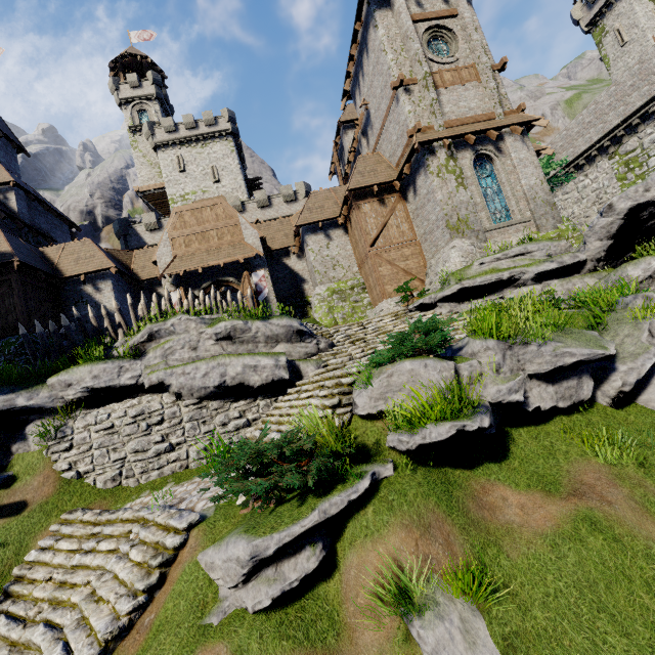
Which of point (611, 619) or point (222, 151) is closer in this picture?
point (611, 619)

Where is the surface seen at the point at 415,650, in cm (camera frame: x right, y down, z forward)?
(116, 428, 434)

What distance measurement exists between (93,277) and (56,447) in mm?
12841

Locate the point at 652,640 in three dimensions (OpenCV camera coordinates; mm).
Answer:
(4077, 3923, 4109)

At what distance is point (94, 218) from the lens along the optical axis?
78500 millimetres

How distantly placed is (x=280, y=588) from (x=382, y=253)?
53.6 feet

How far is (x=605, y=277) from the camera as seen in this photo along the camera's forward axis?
12.0m

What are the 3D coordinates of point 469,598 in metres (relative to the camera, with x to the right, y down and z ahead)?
(1.95, 3.73, 4.51)

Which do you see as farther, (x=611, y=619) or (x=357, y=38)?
(x=357, y=38)

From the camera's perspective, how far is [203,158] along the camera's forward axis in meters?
42.7

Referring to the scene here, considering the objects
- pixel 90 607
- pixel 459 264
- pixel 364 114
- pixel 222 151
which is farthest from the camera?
pixel 222 151

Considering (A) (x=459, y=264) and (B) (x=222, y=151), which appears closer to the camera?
(A) (x=459, y=264)

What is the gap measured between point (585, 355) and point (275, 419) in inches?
309

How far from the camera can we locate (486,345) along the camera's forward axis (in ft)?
22.6

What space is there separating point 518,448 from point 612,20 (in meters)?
60.4

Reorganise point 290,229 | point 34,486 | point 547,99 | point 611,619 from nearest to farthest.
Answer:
point 611,619, point 34,486, point 290,229, point 547,99

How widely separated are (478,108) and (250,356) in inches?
677

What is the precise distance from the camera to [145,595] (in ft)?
18.1

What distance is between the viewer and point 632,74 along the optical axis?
20375 millimetres

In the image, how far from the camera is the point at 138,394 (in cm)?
1138

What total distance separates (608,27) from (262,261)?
54.7m

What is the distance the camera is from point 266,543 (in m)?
4.75

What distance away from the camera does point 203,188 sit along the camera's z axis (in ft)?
138
